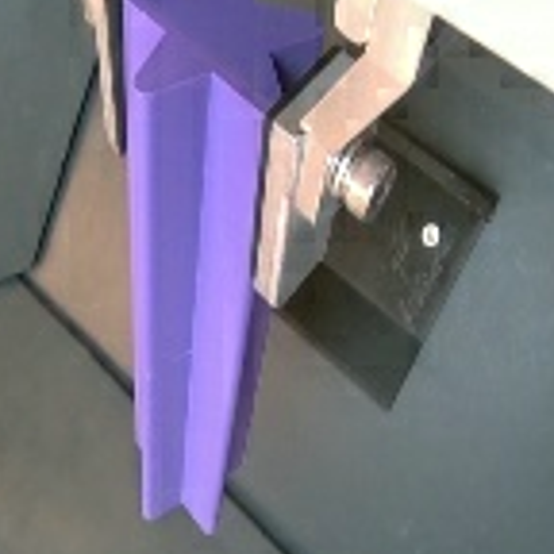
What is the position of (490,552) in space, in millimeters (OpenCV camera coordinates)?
(129, 127, 387)

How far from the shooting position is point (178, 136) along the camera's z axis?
0.398ft

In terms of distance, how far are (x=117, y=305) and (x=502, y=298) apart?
10.58 inches

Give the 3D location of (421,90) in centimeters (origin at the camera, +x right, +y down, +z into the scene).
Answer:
(8.3, -8.2, 37.2)

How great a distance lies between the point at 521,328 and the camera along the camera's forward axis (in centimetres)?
36.8

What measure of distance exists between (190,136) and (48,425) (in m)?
0.37

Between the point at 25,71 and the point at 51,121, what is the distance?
34 mm

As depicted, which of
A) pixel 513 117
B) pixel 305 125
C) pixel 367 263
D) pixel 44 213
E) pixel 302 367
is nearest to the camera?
pixel 305 125

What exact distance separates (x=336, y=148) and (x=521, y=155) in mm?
287

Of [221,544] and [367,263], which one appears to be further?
[221,544]

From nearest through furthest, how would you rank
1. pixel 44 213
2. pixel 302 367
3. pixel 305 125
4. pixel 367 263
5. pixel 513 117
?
pixel 305 125, pixel 513 117, pixel 367 263, pixel 302 367, pixel 44 213

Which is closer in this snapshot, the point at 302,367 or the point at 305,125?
the point at 305,125

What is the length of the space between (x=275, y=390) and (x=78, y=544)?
16.3 cm

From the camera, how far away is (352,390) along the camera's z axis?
15.96 inches

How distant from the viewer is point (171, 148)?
122 millimetres

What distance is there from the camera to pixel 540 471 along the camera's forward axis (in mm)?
373

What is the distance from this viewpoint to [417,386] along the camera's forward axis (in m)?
0.39

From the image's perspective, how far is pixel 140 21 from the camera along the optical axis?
0.406 feet

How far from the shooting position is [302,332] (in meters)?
0.38

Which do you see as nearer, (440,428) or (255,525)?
(440,428)

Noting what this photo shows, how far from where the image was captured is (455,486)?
390mm

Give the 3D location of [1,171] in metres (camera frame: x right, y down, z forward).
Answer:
(-0.212, -0.062, 0.440)

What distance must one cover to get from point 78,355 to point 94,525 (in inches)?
4.08
